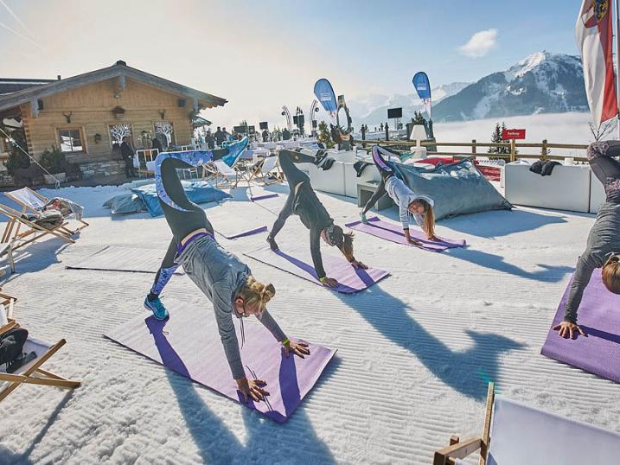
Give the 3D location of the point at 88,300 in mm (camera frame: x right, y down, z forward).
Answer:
(-2533, 781, 4799)

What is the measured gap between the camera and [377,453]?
7.56 feet

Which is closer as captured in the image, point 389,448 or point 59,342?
point 389,448

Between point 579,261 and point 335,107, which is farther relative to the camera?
point 335,107

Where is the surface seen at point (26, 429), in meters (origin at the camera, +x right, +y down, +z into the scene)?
(-1.82, 1.27, 2.72)

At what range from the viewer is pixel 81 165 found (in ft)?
54.8

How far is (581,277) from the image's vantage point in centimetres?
311

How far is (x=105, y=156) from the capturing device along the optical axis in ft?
57.3

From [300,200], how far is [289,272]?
39.3 inches

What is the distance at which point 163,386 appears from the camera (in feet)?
10.1

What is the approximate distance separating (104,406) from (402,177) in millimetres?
5310

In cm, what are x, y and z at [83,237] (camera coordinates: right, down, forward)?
(-424, 9, 785)

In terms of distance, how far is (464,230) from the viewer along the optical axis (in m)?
6.84

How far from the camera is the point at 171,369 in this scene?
326 cm

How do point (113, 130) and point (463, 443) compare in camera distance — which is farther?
point (113, 130)

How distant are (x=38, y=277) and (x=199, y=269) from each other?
160 inches

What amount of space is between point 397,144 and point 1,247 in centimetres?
1360

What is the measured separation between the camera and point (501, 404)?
203 cm

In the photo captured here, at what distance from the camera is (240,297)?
249cm

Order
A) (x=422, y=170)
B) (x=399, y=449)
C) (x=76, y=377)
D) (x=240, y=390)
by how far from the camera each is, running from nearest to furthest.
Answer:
(x=399, y=449), (x=240, y=390), (x=76, y=377), (x=422, y=170)

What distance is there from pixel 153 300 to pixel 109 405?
1.28 m

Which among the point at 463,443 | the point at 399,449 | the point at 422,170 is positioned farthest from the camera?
the point at 422,170

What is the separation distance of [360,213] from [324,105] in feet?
35.9
